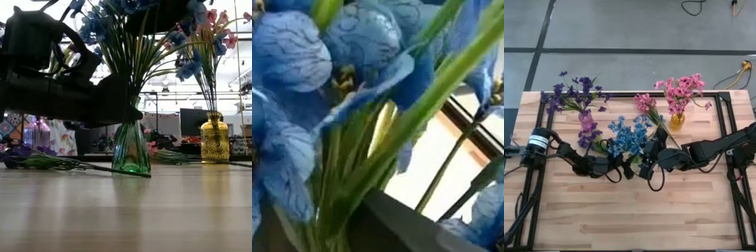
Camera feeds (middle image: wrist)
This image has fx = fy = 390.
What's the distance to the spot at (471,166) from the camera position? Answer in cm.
approx. 50.8cm
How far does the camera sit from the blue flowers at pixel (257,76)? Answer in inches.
approx. 3.1in
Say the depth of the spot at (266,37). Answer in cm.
approx. 7.9cm
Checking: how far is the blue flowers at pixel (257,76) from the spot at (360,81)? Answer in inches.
approx. 0.9in
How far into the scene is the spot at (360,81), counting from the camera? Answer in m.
approx. 0.085m
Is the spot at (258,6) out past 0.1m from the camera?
no
